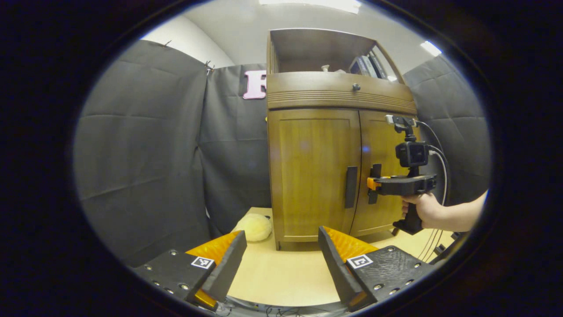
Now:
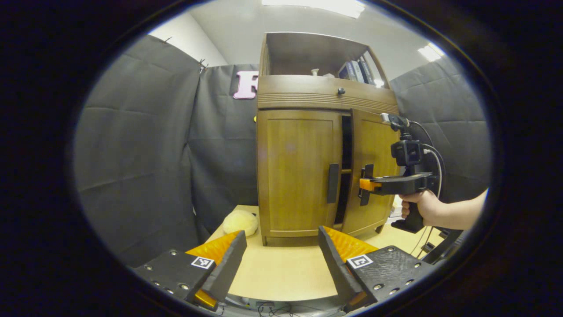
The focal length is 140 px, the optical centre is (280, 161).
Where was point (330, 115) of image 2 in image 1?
[345, 113]
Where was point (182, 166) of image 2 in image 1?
[195, 169]
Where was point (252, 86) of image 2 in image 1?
[262, 86]
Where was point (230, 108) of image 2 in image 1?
[241, 109]
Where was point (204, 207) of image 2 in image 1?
[218, 210]
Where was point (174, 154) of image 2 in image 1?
[186, 157]
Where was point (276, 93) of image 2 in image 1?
[287, 91]
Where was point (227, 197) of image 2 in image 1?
[241, 200]
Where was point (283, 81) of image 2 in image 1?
[293, 79]
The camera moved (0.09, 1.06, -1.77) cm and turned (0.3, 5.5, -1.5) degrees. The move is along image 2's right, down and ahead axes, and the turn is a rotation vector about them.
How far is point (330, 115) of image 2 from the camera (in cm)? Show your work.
Match in image 1: (345, 113)
Lens distortion: too large to triangulate
Depth by eye ~ 42.2 cm
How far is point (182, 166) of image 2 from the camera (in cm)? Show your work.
Match in image 1: (195, 169)
Lens distortion: too large to triangulate
Depth by eye ~ 90.5 cm
